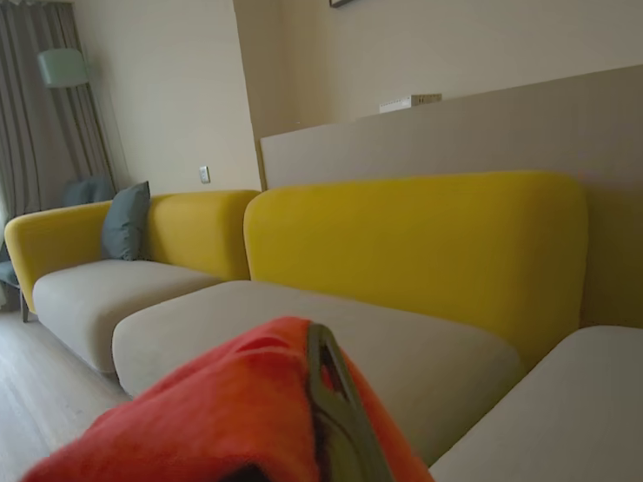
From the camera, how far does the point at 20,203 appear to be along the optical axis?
9.415 ft

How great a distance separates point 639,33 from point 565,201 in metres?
0.62

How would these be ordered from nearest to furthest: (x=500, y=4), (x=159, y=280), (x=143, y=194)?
1. (x=500, y=4)
2. (x=159, y=280)
3. (x=143, y=194)

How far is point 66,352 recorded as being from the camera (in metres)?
1.97

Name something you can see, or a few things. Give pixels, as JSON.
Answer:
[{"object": "carried garment", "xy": [195, 452]}]

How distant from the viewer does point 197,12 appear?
2.06 meters

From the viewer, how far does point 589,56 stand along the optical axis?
1.31m

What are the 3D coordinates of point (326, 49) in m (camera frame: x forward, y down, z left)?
(1.947, -0.836, -0.017)

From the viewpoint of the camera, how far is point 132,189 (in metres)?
2.28

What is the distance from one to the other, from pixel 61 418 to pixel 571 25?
6.723 ft

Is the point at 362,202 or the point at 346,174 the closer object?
the point at 362,202

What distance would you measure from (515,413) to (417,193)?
25.24 inches

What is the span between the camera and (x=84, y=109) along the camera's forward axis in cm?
311.1

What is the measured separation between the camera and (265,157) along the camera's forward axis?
6.469ft

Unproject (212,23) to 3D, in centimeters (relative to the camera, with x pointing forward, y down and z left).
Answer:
(199.8, -99.1, 50.1)

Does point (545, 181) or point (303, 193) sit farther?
point (303, 193)

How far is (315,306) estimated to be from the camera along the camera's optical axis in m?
1.19

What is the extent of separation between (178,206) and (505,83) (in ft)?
4.71
